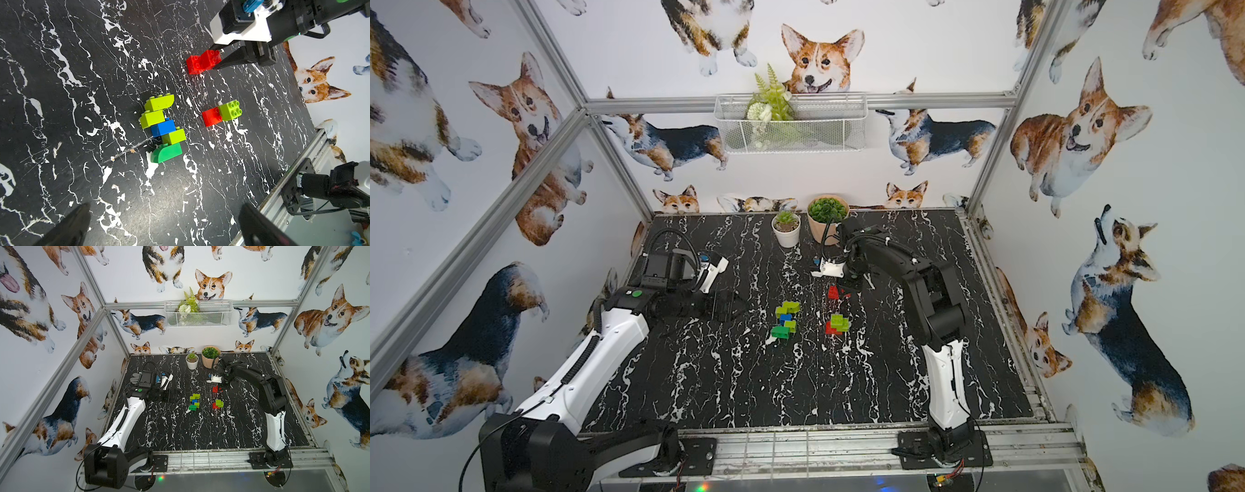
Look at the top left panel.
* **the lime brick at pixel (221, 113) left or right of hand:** right
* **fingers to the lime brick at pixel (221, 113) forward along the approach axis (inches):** 9.1
